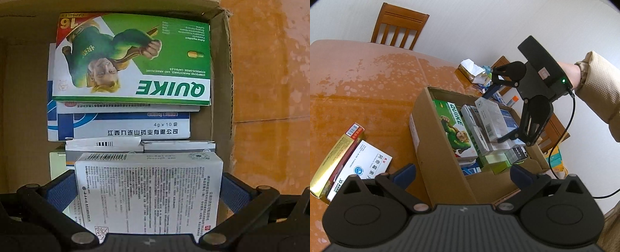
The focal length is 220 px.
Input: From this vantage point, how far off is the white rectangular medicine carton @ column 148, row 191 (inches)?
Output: 5.1 in
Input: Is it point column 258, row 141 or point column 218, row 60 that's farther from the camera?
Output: point column 258, row 141
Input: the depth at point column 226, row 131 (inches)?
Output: 6.7 in
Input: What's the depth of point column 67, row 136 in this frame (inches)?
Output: 7.9 in
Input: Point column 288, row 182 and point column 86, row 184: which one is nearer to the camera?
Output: point column 86, row 184
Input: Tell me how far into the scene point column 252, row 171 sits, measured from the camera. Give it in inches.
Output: 11.3 in
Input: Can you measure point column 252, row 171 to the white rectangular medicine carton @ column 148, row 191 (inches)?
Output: 8.3 in
